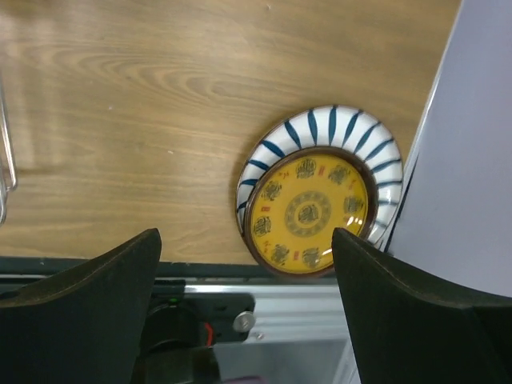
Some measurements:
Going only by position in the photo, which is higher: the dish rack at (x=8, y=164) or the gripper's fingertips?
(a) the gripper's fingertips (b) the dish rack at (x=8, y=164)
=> b
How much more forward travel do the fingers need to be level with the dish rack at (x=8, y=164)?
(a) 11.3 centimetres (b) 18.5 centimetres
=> a
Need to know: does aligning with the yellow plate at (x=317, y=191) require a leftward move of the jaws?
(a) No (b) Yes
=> a
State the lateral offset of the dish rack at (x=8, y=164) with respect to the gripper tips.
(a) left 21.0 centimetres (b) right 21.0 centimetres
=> a
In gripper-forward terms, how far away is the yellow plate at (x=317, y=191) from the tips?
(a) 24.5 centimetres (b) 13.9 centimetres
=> b
